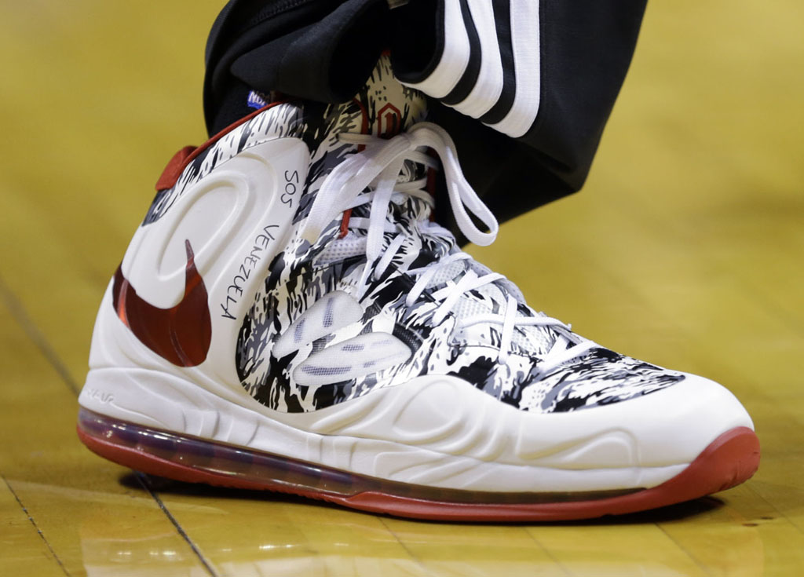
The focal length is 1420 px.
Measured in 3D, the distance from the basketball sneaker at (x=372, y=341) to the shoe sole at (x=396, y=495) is 7.4 centimetres.
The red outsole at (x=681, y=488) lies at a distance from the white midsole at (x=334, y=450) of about 16.7 centimetres.
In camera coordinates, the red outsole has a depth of 63.1 centimetres.
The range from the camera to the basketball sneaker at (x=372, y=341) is 68.2 centimetres.
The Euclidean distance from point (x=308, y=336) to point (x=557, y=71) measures 18.1 centimetres.
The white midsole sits 68.8 centimetres from the camera.
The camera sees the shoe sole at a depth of 67.4 centimetres.
